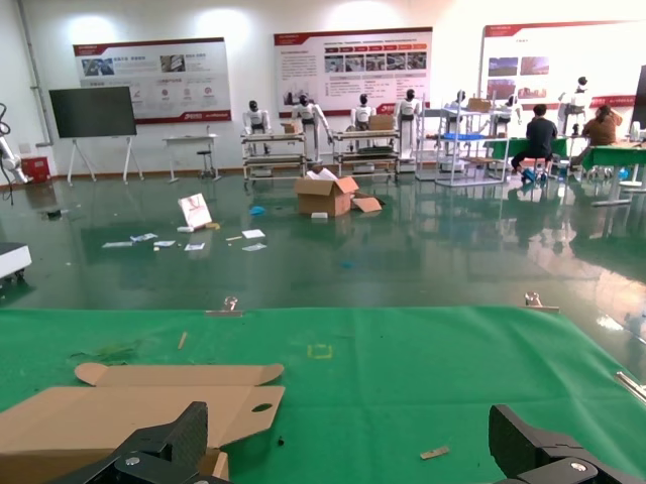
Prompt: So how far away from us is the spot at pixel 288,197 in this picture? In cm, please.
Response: Around 570.4 centimeters.

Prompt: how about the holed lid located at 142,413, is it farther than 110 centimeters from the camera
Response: No.

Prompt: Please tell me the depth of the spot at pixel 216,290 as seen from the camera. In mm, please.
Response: Around 2834 millimeters.

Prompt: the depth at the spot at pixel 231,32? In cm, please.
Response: Around 703.4 centimeters.

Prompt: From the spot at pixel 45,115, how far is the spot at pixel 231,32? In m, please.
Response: Around 3.663 meters.

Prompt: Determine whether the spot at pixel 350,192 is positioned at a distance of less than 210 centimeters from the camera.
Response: No.

